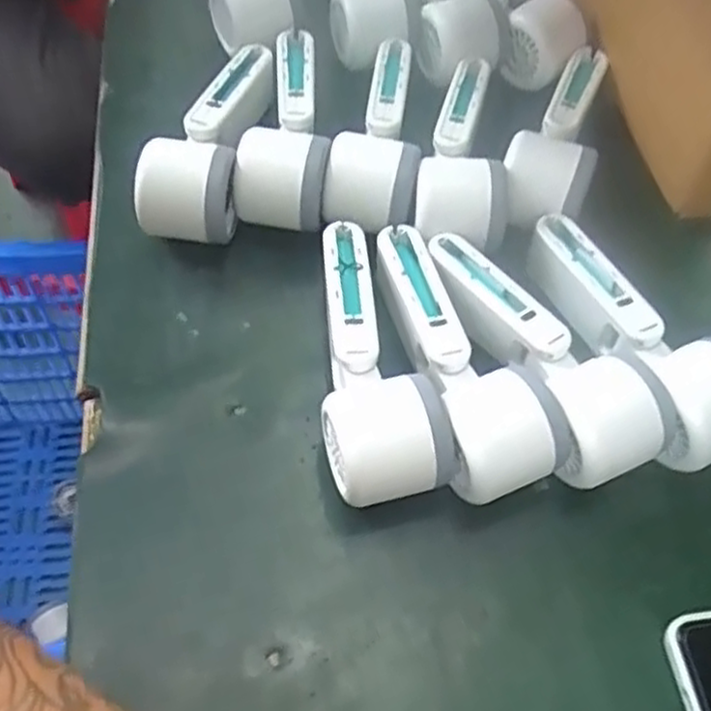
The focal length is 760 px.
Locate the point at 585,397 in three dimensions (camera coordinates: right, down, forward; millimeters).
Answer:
(116, 21, 384)

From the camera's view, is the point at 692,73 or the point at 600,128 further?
the point at 600,128

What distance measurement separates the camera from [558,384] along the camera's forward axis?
1.286 feet

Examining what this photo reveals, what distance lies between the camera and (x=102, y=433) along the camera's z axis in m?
0.410

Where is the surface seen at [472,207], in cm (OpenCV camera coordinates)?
(7.0, -8.8, 45.2)

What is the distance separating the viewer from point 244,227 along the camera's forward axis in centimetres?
47.8

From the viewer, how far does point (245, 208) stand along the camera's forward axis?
0.465 meters

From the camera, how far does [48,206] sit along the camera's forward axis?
140.5cm

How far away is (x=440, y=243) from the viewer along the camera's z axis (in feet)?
1.463

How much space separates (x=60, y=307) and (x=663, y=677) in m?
0.846

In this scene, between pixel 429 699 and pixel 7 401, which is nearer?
pixel 429 699

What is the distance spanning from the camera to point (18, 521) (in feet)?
3.627

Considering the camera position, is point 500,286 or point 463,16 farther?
point 463,16

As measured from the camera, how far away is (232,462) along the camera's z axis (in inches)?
15.89

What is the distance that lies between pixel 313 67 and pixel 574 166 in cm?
19.6

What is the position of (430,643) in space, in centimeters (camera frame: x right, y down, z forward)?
(3.6, 13.8, 36.4)

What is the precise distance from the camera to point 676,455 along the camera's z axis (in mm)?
393

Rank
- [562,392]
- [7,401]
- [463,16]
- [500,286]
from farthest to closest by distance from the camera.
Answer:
[7,401] → [463,16] → [500,286] → [562,392]

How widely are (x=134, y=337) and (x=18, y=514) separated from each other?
802mm

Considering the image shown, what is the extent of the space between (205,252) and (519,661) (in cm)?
29.3

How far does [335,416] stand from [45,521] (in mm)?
880

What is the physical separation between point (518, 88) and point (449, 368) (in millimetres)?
282

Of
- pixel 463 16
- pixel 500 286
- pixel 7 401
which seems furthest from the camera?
pixel 7 401
